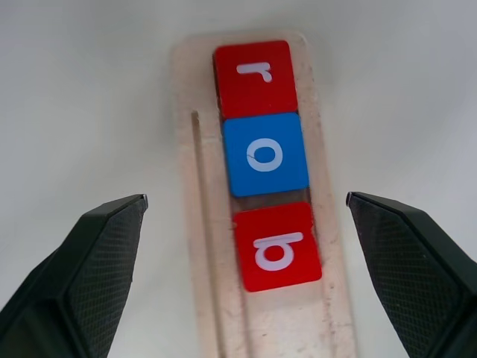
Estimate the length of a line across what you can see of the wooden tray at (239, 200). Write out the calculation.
Physical size ≈ 6.1 cm
Edge pixels: (185, 207), (331, 190)
Apparent size = sqrt((331 - 185)^2 + (207 - 190)^2) = 147 px
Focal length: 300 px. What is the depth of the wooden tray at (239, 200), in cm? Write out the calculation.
Distance = focal length * physical size / apparent size = 300 * 6.1 / 147 = 12.4 cm
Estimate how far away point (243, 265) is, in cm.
11.3
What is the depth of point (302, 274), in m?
0.113
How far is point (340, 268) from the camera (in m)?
0.117
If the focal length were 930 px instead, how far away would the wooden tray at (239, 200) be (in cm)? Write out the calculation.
Distance = focal length * physical size / apparent size = 930 * 6.1 / 147 = 38.6 cm
